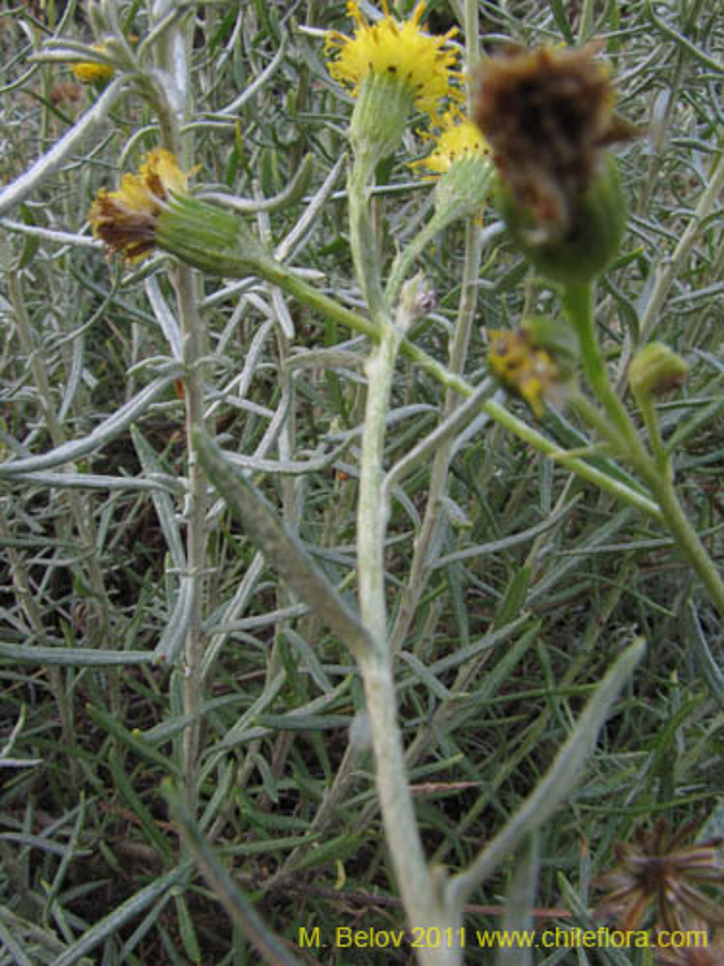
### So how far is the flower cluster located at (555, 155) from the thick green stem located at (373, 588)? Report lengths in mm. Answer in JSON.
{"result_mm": 47}

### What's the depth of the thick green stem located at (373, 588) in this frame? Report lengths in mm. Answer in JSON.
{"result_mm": 123}

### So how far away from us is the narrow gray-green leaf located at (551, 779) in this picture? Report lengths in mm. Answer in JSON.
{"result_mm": 107}

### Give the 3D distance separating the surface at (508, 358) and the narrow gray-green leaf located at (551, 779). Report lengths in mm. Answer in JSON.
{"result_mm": 45}

